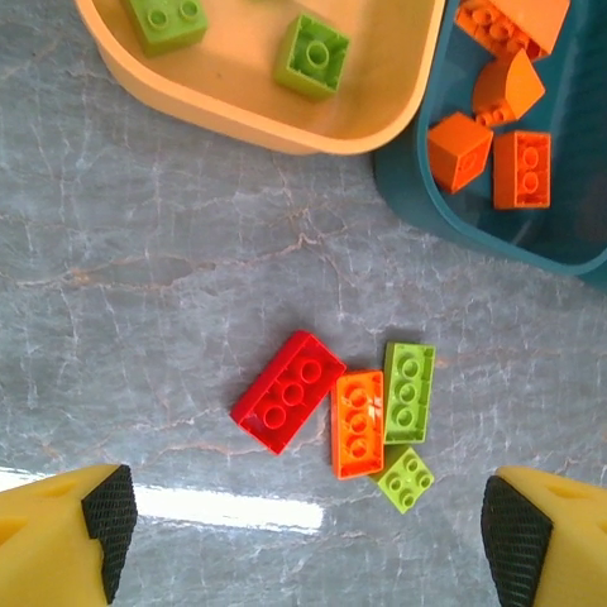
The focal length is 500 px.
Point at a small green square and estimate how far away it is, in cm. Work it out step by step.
Position in the image: (406, 479)
Edges: (384, 456), (420, 496)
Apparent size = sqrt((420 - 384)^2 + (496 - 456)^2) = 54 px
Real size: about 3.5 cm
Distance = focal length * real size / apparent size = 500 * 3.5 / 54 = 32.4 cm
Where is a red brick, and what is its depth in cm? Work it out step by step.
Position in the image: (288, 391)
Edges: (252, 435), (324, 345)
Apparent size = sqrt((324 - 252)^2 + (435 - 345)^2) = 115 px
Real size: about 6.4 cm
Distance = focal length * real size / apparent size = 500 * 6.4 / 115 = 27.8 cm
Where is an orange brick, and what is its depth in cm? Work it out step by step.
Position in the image: (358, 423)
Edges: (357, 372), (357, 476)
Apparent size = 476 - 372 = 104 px
Real size: about 6.4 cm
Distance = focal length * real size / apparent size = 500 * 6.4 / 104 = 30.8 cm
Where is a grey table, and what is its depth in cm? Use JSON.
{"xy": [94, 316], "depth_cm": 25.4}
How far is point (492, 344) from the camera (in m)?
0.359
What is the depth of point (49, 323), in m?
0.246
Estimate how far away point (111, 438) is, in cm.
26.1
